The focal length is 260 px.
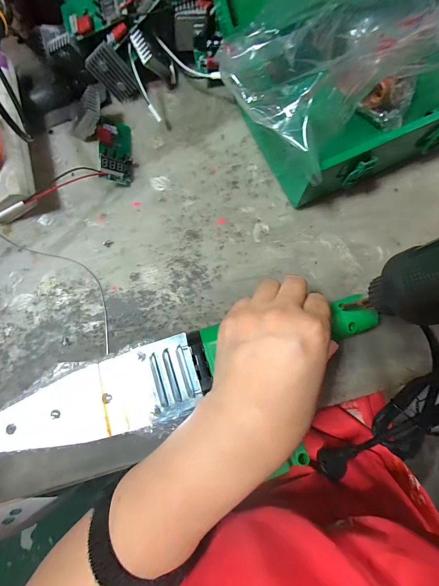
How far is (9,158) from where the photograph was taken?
0.26 meters

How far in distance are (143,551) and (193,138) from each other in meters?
0.36

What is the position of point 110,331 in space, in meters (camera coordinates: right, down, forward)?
(-0.107, 0.038, 0.257)

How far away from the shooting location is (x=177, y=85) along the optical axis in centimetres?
31.3

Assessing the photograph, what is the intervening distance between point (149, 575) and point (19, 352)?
214mm

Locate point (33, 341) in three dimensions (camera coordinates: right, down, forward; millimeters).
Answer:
(-184, 48, 259)

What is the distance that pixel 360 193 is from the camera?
10.93 inches

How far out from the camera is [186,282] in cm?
26.6

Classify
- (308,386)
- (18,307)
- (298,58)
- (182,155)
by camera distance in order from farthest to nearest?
(182,155)
(18,307)
(298,58)
(308,386)

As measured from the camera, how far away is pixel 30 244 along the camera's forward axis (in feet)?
0.91

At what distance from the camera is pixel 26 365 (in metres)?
0.26

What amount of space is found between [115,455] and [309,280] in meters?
0.24

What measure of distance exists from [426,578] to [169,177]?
0.38 meters

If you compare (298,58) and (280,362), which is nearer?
(280,362)

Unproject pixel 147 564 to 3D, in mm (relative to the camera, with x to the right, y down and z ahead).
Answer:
(-43, 162, 156)

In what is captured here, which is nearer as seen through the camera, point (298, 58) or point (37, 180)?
point (298, 58)

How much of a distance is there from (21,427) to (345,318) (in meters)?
0.27

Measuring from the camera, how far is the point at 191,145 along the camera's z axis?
0.981 ft

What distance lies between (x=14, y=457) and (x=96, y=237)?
0.22 meters

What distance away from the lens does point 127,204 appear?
0.936ft

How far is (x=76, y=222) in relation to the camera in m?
0.28

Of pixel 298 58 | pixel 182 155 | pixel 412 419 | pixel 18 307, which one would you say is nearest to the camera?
pixel 298 58

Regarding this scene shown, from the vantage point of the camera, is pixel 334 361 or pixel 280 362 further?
pixel 334 361
